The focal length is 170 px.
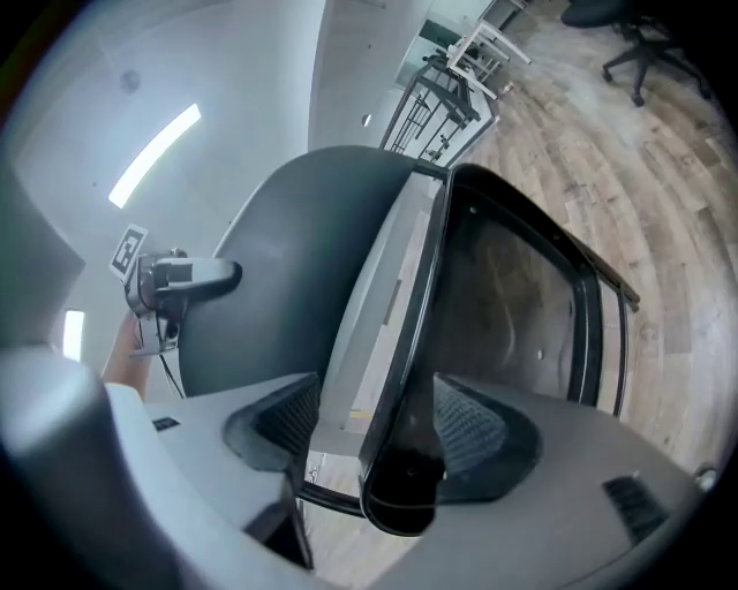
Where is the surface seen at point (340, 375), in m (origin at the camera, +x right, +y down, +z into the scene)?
(-0.039, 0.112, 0.213)

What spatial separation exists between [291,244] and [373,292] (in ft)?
0.39

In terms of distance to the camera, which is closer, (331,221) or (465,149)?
(331,221)

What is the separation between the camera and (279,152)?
104.47 inches

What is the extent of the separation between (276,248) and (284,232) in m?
0.02

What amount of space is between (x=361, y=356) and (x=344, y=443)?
0.14 m

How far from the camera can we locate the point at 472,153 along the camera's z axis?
1.54 metres

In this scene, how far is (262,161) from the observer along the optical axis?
2.90 metres

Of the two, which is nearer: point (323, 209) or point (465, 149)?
point (323, 209)

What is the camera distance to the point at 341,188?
19.8 centimetres

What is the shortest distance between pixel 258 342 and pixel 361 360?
13.8 cm

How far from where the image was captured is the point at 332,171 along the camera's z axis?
197mm

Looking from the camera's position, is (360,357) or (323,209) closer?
(323,209)

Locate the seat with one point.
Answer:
(507, 310)

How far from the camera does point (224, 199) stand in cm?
285.1

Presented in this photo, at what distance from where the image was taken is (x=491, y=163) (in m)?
1.15

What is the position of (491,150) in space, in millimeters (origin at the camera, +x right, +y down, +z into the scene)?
(1164, -1341, 1182)

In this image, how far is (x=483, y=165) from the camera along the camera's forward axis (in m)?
1.26
